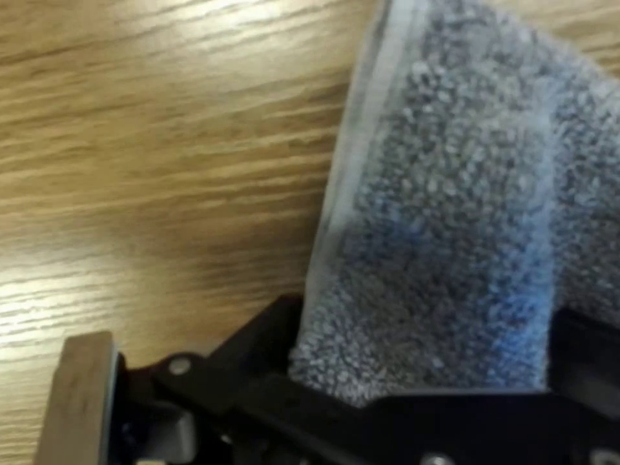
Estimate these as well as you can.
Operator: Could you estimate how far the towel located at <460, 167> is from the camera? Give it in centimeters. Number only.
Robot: 11.0
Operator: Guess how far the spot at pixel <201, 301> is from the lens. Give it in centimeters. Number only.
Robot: 14.6
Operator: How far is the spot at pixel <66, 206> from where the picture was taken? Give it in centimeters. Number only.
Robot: 14.5
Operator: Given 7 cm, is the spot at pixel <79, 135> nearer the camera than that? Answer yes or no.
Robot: no
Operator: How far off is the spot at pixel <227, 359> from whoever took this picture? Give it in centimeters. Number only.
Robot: 10.5
